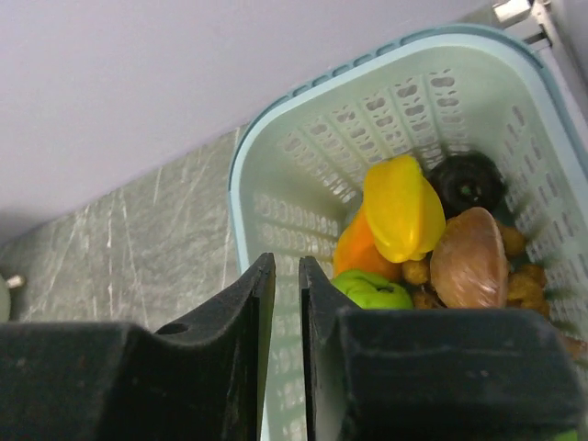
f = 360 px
[request] I want to know how far the spot at pixel x=132, y=117 is from the camera.
[A] 0.209 metres [B] 0.440 metres [C] 0.047 metres [D] 0.099 metres
[reply] B
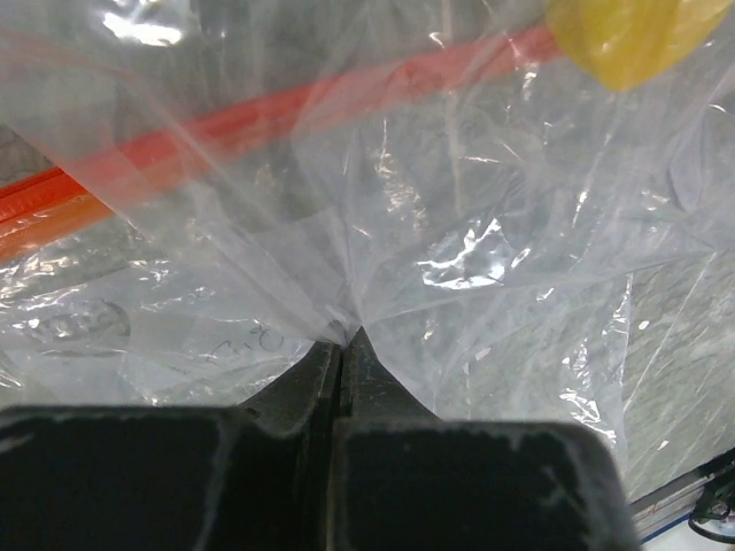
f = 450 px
[request] I want to know how far the spot at pixel x=504, y=310 is from the camera.
[A] 0.087 metres [B] 0.135 metres [C] 0.210 metres [D] 0.056 metres
[reply] C
